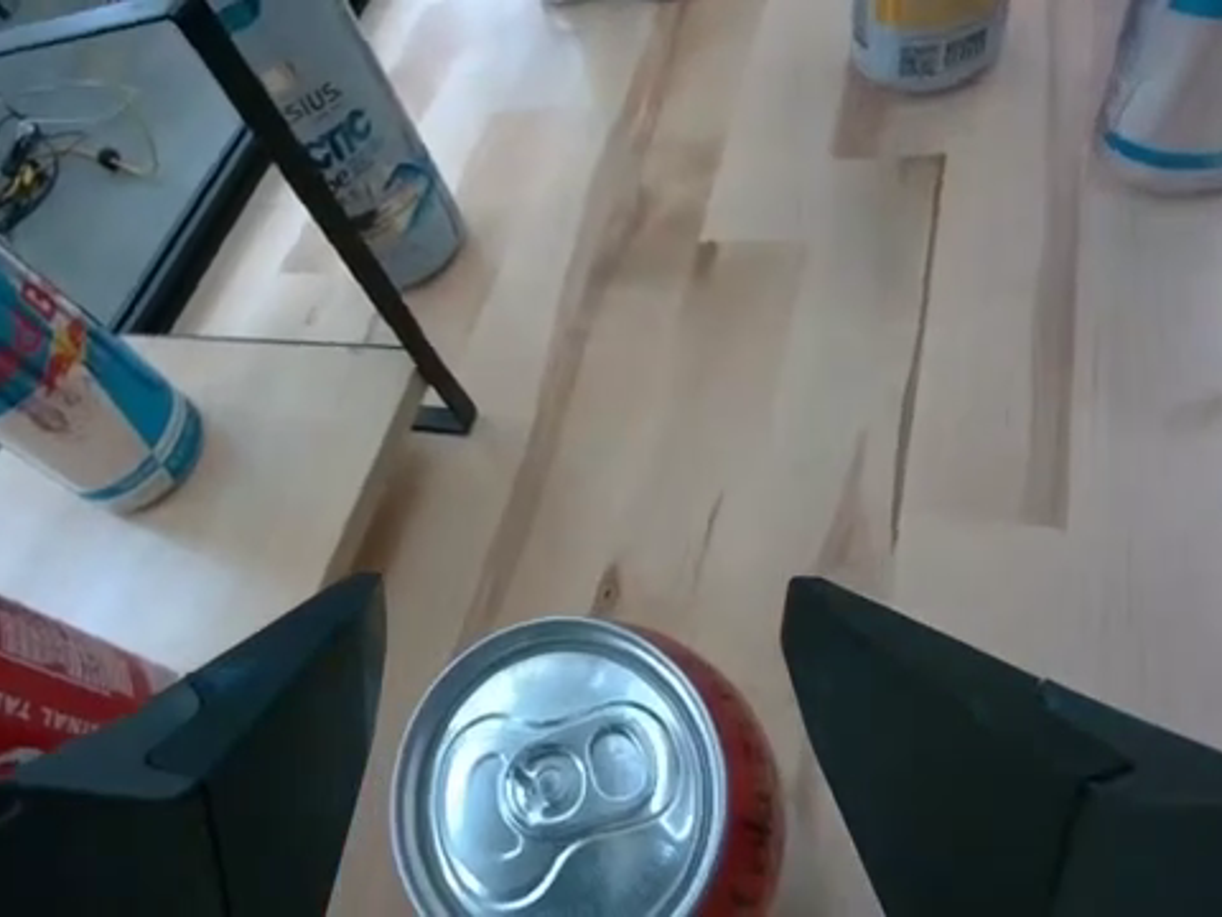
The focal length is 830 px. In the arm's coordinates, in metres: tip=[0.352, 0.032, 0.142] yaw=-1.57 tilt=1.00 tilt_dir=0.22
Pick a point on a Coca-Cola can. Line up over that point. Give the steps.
Coca-Cola can: pixel (586, 790)
Where the gripper would land: (632, 680)
Offset right in the image ≈ -0.008 m
Offset up in the image ≈ -0.016 m
Image right, in the arm's axes = (cos(yaw), sin(yaw)) = (cos(-1.57), sin(-1.57)) = (0.001, -1.000)
Image up, in the arm's axes = (-sin(yaw), cos(yaw)) = (1.000, 0.001)
Move = offset right × image right + offset up × image up = -0.008 × (0.001, -1.000) + (-0.016) × (1.000, 0.001) = (-0.016, 0.008) m
Target = tip + move = (0.352, 0.032) + (-0.016, 0.008) = (0.336, 0.040) m
Distance to move = √((-0.016)² + 0.008²) = 0.018 m
Lined up already (within 0.02 m)? 0.018 < 0.02, so yes
